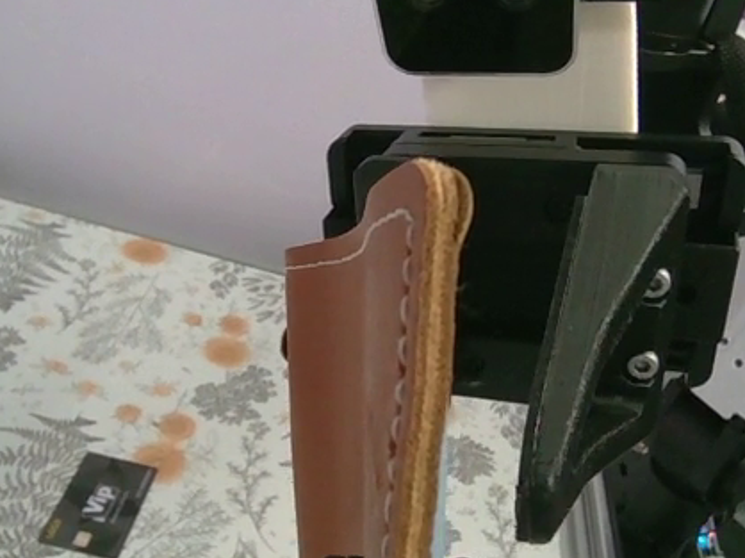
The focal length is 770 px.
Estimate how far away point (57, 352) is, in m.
0.643
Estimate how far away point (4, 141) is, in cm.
84.9
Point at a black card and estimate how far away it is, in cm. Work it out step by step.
Pixel: (106, 494)
Edge pixels: (66, 490), (134, 522)
Size in pixels = sqrt((134 - 66)^2 + (522 - 490)^2) = 75 px
Real size: about 5.4 cm
Depth = focal length * real size / size in pixels = 770 * 5.4 / 75 = 55.4 cm
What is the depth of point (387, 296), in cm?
8.0
